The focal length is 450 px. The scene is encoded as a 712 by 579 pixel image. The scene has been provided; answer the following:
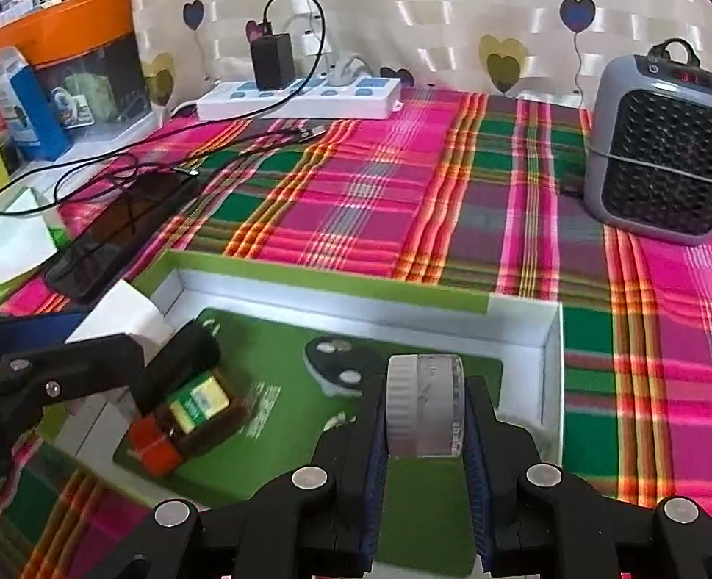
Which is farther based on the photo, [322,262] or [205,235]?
[205,235]

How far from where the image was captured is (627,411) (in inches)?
7.64

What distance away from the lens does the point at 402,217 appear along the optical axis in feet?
1.080

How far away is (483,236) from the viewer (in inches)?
11.98

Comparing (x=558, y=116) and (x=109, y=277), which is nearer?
(x=109, y=277)

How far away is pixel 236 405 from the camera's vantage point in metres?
0.198

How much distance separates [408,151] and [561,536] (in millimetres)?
387

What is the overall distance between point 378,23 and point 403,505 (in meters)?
0.518

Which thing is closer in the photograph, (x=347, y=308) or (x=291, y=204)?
(x=347, y=308)

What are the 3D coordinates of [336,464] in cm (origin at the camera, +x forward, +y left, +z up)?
(8.5, 0.5, -3.4)

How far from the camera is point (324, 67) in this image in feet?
1.816

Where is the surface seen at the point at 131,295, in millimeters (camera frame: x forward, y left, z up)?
(160, 87, -3)

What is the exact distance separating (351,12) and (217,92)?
7.84 inches

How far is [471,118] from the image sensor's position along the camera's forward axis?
45.4cm

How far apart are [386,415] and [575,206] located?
0.287 metres

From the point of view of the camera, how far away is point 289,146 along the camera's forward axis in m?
0.440

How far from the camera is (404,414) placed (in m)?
0.101

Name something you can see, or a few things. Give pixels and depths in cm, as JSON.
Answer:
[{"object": "red-capped brown bottle", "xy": [188, 423], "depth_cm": 18.7}, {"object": "small white round case", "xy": [425, 405], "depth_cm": 10.1}, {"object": "black bar", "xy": [177, 364], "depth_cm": 21.9}, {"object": "grey mini heater", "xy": [669, 159], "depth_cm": 23.8}]
